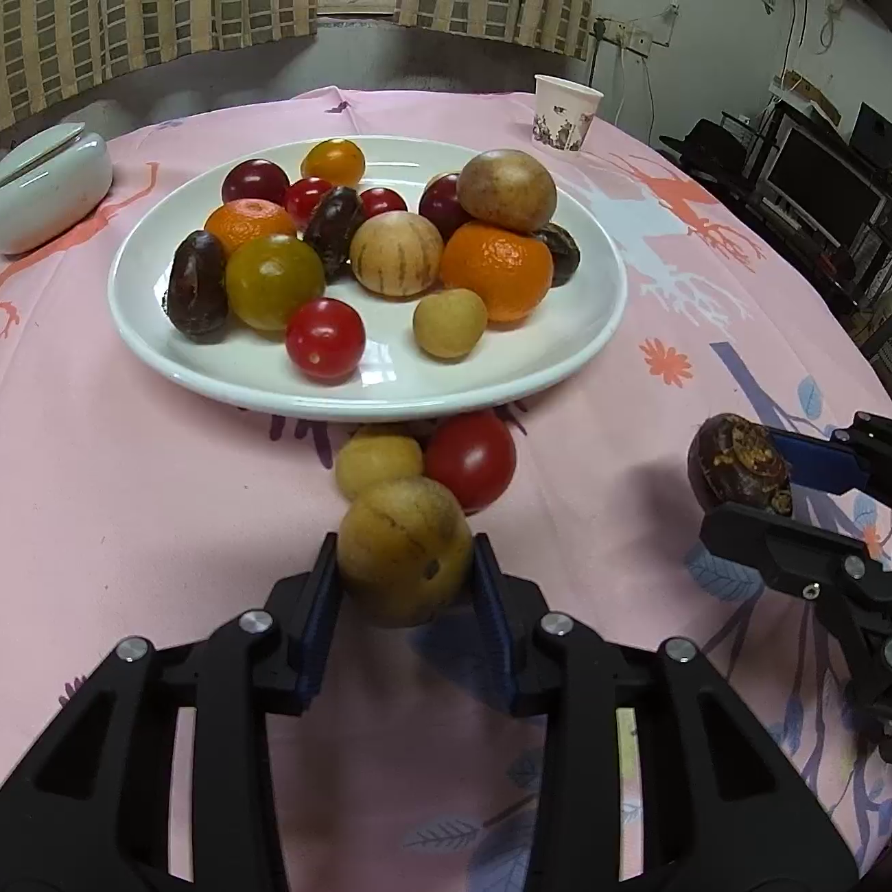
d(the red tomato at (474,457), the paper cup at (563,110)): 15 inches
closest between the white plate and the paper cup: The white plate
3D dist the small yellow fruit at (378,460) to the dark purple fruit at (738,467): 4 inches
